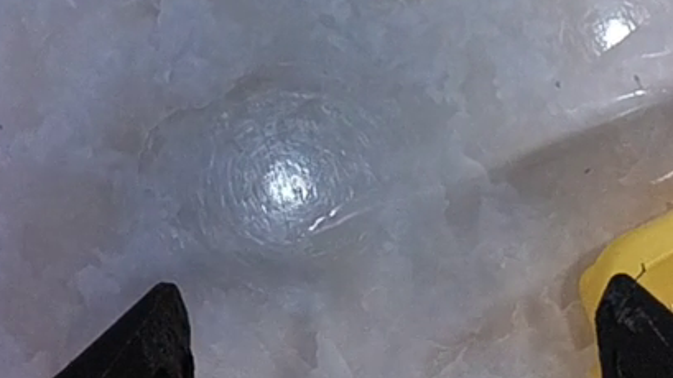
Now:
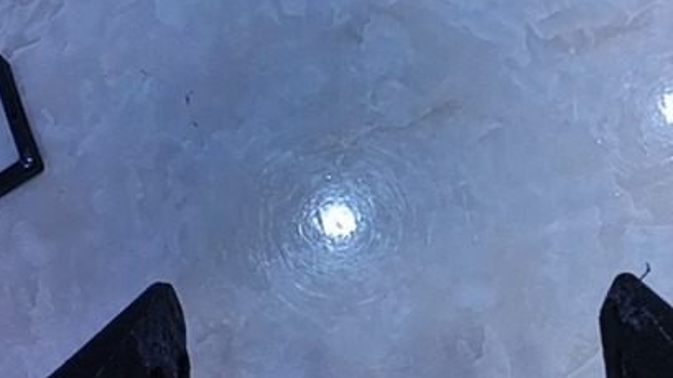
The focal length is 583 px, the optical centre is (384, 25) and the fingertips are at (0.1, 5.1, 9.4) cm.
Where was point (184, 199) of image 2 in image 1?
out of view
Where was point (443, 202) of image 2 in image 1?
[255, 192]
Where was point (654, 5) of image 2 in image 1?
out of view
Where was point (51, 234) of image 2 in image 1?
out of view
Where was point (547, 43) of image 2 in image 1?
out of view
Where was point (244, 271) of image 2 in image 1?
[58, 284]
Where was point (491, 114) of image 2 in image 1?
[305, 83]
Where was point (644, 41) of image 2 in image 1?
out of view
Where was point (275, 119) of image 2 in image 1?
[74, 113]
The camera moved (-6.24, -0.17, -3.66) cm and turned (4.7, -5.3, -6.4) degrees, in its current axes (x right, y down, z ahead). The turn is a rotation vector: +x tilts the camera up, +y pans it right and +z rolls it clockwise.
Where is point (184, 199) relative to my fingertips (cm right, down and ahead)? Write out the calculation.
Match in image 1: out of view, so can't triangulate
Depth by eye ≈ 24.2 cm
Right of the camera ≈ -8.9 cm
Down from the camera ≈ 7.8 cm
From the fingertips = (right, down, depth) - fingertips = (-8.9, 7.8, 24.2) - (0.1, 5.1, 9.4) = (-9.0, 2.7, 14.8) cm
Would closing now pinch that exact spot? no
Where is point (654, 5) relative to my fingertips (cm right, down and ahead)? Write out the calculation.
Match in image 1: out of view, so can't triangulate
Depth by eye ≈ 28.6 cm
Right of the camera ≈ 14.2 cm
Down from the camera ≈ -1.1 cm
From the fingertips = (right, down, depth) - fingertips = (14.2, -1.1, 28.6) - (0.1, 5.1, 9.4) = (14.1, -6.2, 19.2) cm
Would closing now pinch that exact spot? no
